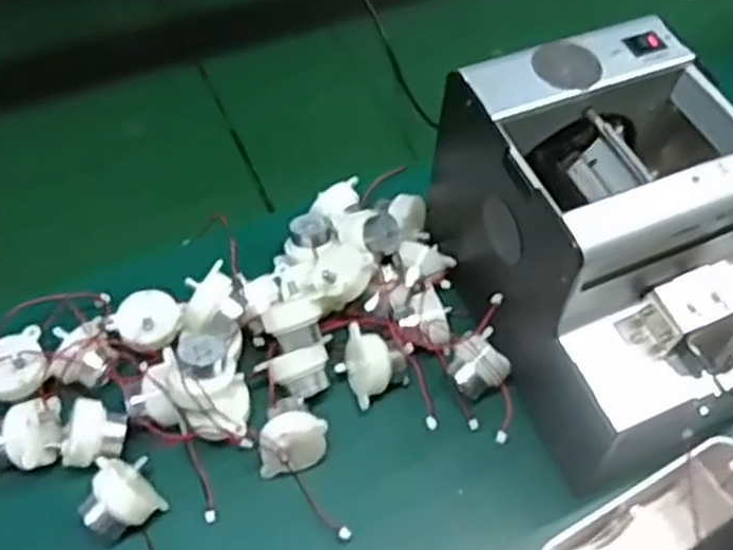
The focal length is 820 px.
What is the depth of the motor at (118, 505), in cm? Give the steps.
Opposite edges: (81, 521), (150, 482)
Physical size ≈ 3.8 cm
Apparent size = √((150 − 81)² + (521 − 482)²) = 79 px
Distance = focal length × physical size / apparent size = 820 × 3.8 / 79 = 39.4 cm
